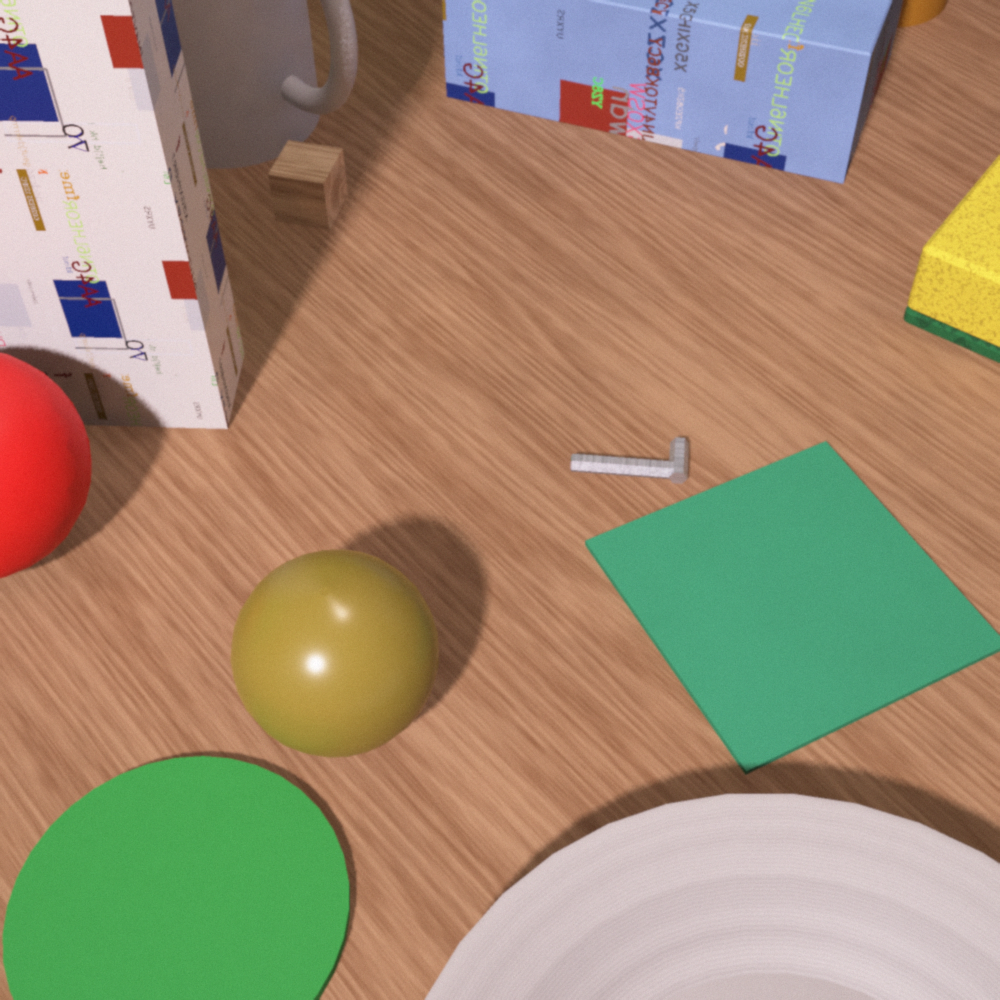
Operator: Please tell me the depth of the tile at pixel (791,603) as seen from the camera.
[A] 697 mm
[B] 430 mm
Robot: B
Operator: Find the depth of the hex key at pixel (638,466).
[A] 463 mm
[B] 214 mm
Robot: A
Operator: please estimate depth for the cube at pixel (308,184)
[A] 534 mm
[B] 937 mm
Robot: A
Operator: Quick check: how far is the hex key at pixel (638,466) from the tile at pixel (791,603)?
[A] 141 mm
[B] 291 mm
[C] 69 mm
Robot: C
